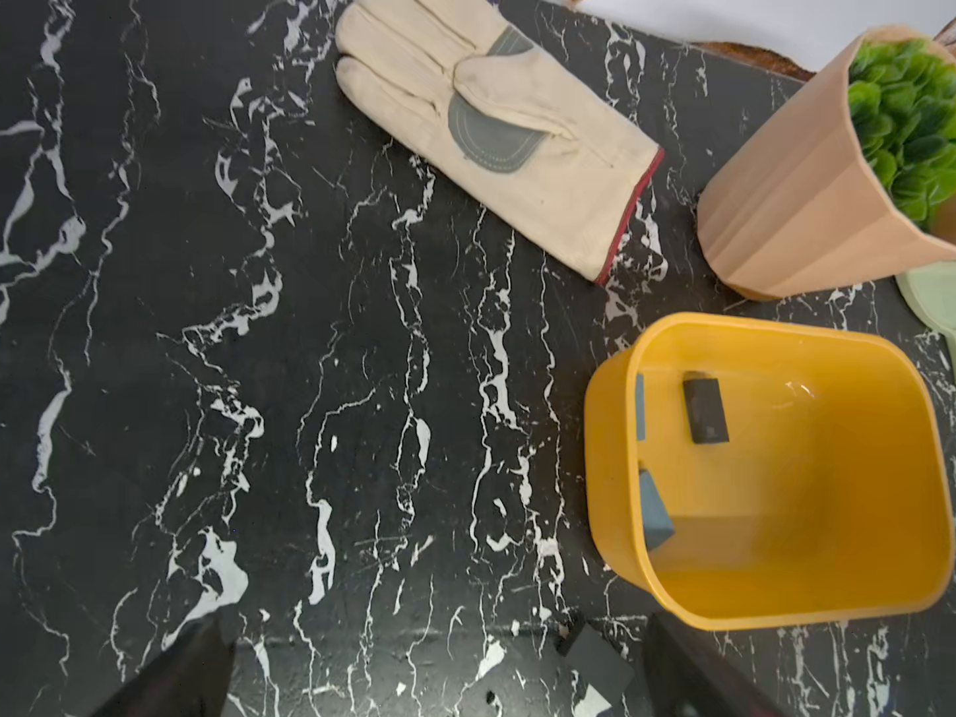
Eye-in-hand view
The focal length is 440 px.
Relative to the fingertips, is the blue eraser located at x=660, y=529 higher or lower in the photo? higher
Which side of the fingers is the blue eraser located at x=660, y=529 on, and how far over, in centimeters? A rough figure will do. right: 14
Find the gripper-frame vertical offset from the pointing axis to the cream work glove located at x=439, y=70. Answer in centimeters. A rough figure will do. up: 13
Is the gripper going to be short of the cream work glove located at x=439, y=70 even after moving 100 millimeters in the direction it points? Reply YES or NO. YES
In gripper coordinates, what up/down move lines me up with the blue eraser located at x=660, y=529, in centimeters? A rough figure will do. down: 12
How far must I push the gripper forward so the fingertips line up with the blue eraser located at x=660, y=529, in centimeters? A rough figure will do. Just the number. 16
